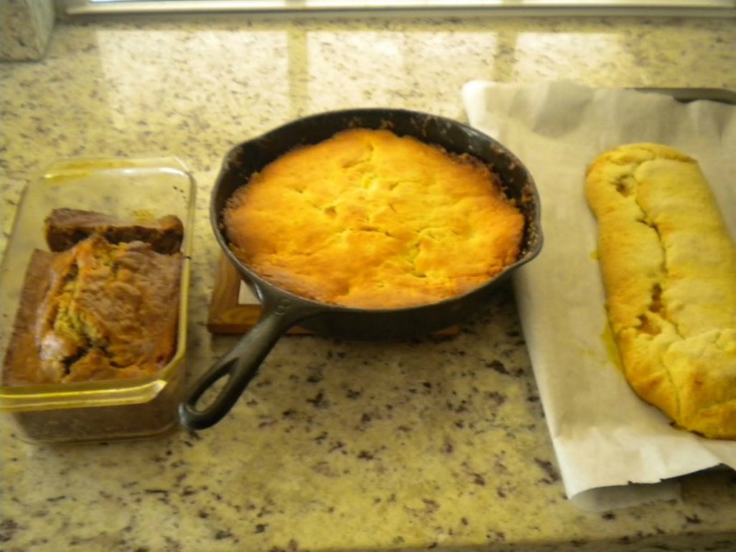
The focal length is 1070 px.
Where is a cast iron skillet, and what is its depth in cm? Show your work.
Location: (335, 314)
Endpoints: (179, 409), (491, 138)
Size in pixels = sqrt((491 - 179)^2 + (409 - 138)^2) = 413 px
Actual size: about 31.2 cm
Distance from the camera = focal length * actual size / size in pixels = 1070 * 31.2 / 413 = 80.8 cm
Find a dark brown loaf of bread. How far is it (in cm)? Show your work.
Location: (111, 229)
Endpoints: (46, 226), (183, 233)
Size in pixels = sqrt((183 - 46)^2 + (233 - 226)^2) = 137 px
Actual size: about 11.1 cm
Distance from the camera = focal length * actual size / size in pixels = 1070 * 11.1 / 137 = 86.7 cm
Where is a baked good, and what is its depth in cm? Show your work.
Location: (375, 221)
Endpoints: (223, 217), (523, 225)
Size in pixels = sqrt((523 - 223)^2 + (225 - 217)^2) = 300 px
Actual size: about 24.6 cm
Distance from the camera = focal length * actual size / size in pixels = 1070 * 24.6 / 300 = 87.7 cm
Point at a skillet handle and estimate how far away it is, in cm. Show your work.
Location: (239, 365)
Endpoints: (186, 425), (291, 303)
Size in pixels = sqrt((291 - 186)^2 + (425 - 303)^2) = 161 px
Actual size: about 11.3 cm
Distance from the camera = focal length * actual size / size in pixels = 1070 * 11.3 / 161 = 75.1 cm
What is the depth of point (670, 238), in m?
0.913
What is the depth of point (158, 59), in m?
1.164
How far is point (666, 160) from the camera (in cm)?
99.0
